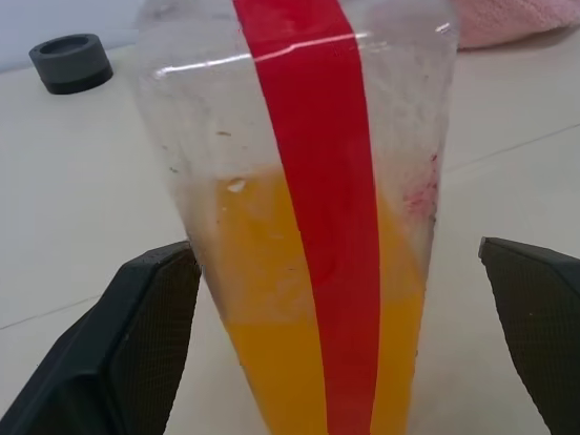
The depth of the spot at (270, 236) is 67 millimeters.
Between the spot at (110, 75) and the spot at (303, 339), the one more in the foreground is the spot at (303, 339).
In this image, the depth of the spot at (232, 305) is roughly 76 millimeters.
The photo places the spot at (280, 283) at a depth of 71 millimeters.
